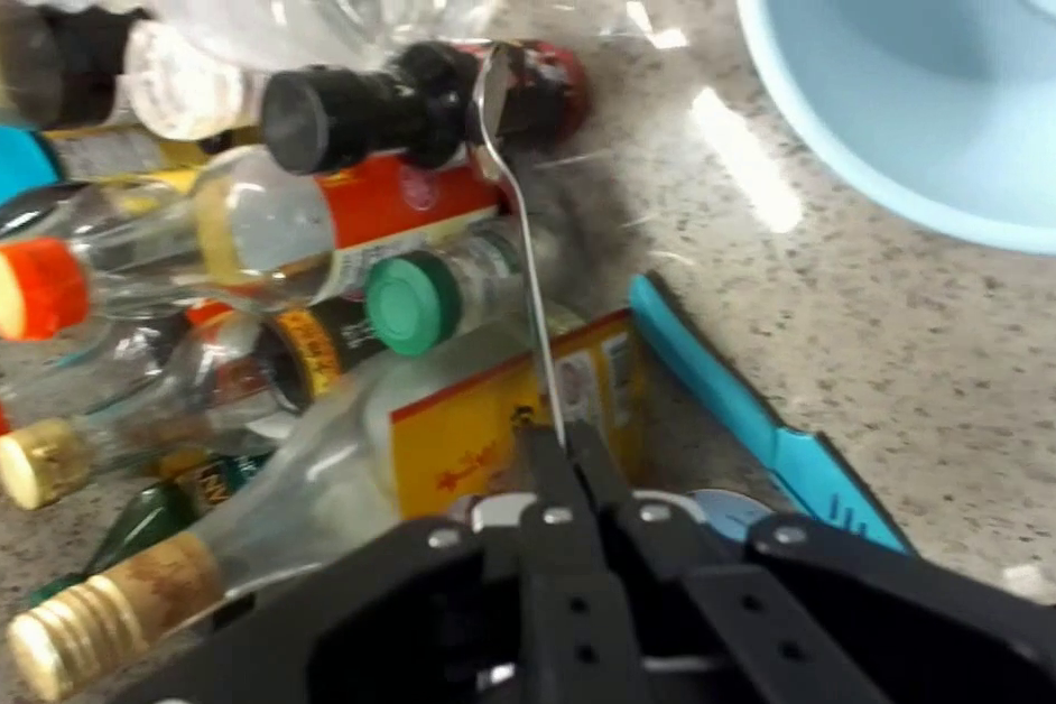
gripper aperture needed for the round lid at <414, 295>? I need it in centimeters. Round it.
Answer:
4
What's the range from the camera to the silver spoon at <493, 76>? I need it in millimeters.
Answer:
320
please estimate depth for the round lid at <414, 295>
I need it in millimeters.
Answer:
327
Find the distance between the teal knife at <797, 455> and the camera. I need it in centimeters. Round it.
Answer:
36
